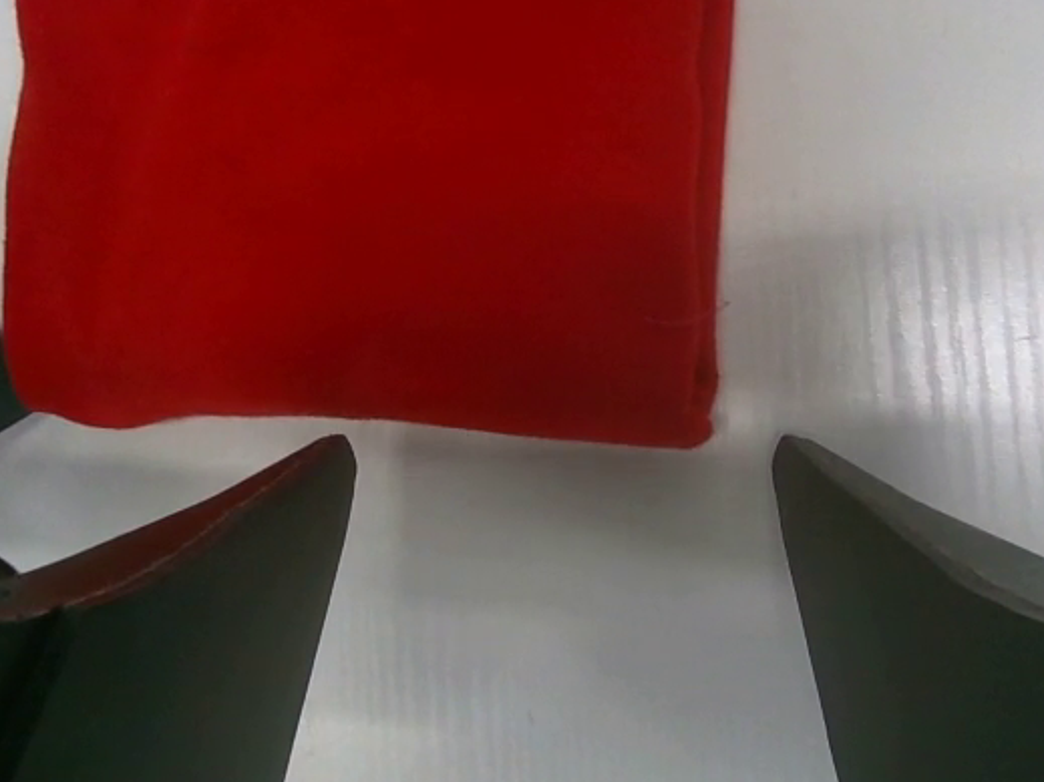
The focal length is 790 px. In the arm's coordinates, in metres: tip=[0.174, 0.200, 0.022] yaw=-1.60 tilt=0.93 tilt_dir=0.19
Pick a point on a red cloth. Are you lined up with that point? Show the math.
Red cloth: at (369, 147)
Spot straight below the gripper: (573, 461)
Offset right in the picture ≈ -0.041 m
Offset up in the picture ≈ 0.064 m
Picture right, in the arm's axes = (cos(yaw), sin(yaw)) = (cos(-1.60), sin(-1.60)) = (-0.029, -1.000)
Picture up, in the arm's axes = (-sin(yaw), cos(yaw)) = (1.000, -0.029)
Move = offset right × picture right + offset up × picture up = -0.041 × (-0.029, -1.000) + 0.064 × (1.000, -0.029) = (0.065, 0.039) m
Target = tip + move = (0.174, 0.200) + (0.065, 0.039) = (0.239, 0.239) m
Distance to move = √(0.065² + 0.039²) = 0.076 m
Lined up (within 0.02 m)? 0.076 ≥ 0.02, so no
